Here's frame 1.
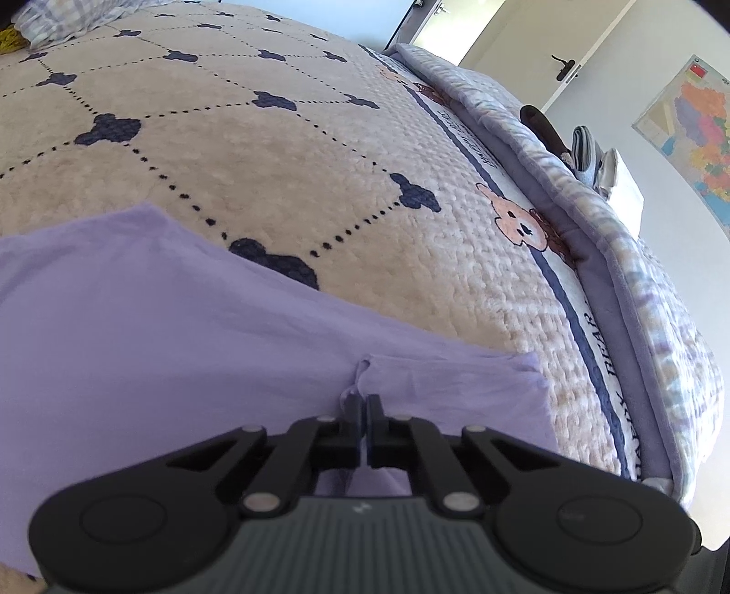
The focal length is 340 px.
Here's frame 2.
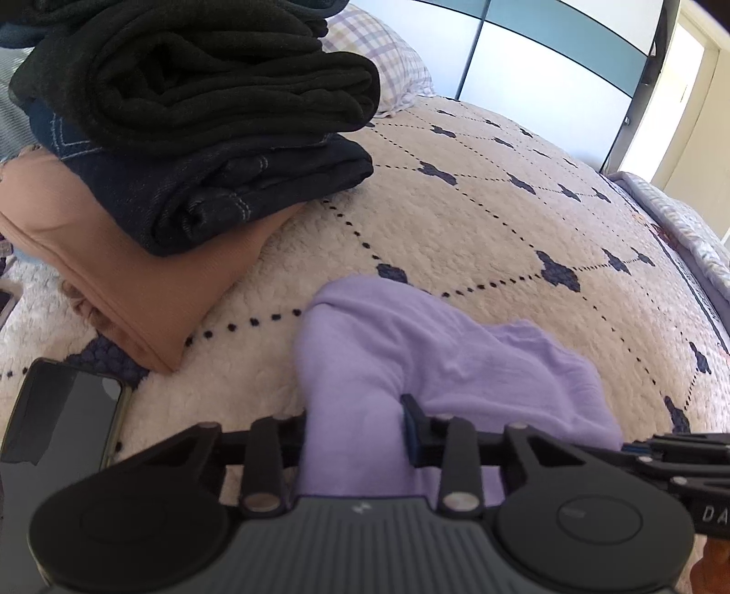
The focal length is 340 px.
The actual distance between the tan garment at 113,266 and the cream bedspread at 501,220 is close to 39.9 cm.
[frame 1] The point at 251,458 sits 8.0 cm from the camera.
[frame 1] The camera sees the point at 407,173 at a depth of 36.6 cm.
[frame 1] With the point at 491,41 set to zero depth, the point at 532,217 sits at -127.6 cm.
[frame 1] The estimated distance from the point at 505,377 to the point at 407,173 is 26.3 cm.
